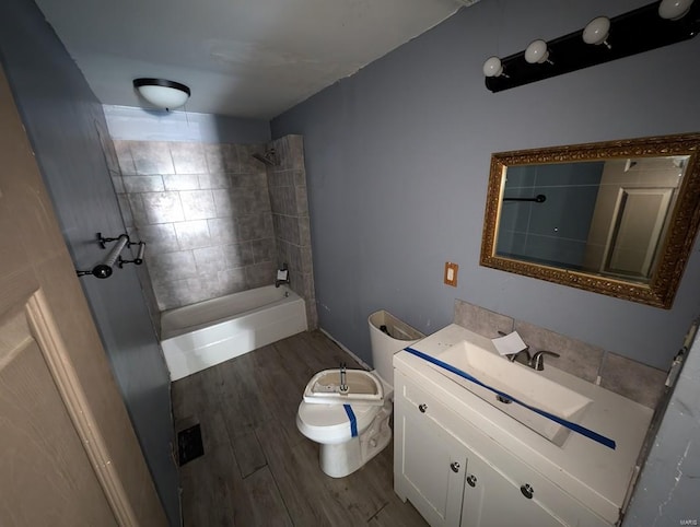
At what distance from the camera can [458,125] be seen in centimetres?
120

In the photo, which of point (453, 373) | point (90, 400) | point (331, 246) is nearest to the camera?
point (90, 400)

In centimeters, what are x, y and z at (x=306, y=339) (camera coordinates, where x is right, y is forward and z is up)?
(-45, 269, -79)

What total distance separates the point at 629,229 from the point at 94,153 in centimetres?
244

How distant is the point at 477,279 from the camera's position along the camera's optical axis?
1.27 m

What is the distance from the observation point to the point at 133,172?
2332mm

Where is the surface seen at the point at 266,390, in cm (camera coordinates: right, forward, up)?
(-66, 205, -101)

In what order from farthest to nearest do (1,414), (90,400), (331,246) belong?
(331,246), (90,400), (1,414)

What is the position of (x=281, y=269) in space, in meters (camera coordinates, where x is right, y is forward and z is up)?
(-0.83, 3.15, -0.07)

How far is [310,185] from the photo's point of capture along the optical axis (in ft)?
7.86

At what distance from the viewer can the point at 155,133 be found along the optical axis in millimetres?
2373

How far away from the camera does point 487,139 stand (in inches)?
44.0

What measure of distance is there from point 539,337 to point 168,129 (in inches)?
127

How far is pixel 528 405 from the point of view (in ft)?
3.30

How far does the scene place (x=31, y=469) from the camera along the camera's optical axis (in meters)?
0.38

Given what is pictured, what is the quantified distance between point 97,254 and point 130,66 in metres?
1.22

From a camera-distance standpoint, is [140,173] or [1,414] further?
[140,173]

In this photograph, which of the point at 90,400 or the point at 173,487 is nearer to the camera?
the point at 90,400

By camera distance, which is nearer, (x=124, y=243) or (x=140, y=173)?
(x=124, y=243)

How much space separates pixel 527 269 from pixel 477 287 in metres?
0.24

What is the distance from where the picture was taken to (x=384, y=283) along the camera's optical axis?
1834 mm

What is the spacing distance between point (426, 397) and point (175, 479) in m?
1.38

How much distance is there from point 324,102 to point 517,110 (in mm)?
1444
